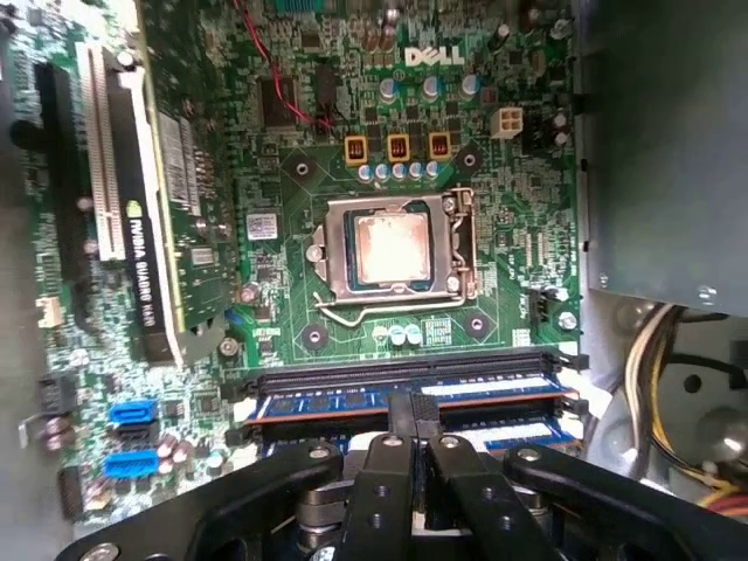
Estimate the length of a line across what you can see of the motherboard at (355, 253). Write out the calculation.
Actual size ≈ 24.3 cm
Edges: (36, 267), (576, 245)
Size in the image = sqrt((576 - 36)^2 + (267 - 245)^2) = 540 px
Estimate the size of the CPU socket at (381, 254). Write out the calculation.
Actual size ≈ 7.3 cm
Edges: (311, 262), (473, 245)
Size in the image = sqrt((473 - 311)^2 + (262 - 245)^2) = 163 px
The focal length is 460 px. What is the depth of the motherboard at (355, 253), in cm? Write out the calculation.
Distance from the camera = focal length * actual size / size in the image = 460 * 24.3 / 540 = 20.7 cm
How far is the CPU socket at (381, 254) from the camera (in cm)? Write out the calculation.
Distance from the camera = focal length * actual size / size in the image = 460 * 7.3 / 163 = 20.6 cm
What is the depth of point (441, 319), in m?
0.214
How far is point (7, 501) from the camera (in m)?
0.178
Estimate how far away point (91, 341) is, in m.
0.205
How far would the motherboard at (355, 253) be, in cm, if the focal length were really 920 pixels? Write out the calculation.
Distance from the camera = focal length * actual size / size in the image = 920 * 24.3 / 540 = 41.4 cm
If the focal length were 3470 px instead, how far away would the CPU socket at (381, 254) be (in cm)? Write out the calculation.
Distance from the camera = focal length * actual size / size in the image = 3470 * 7.3 / 163 = 155.4 cm
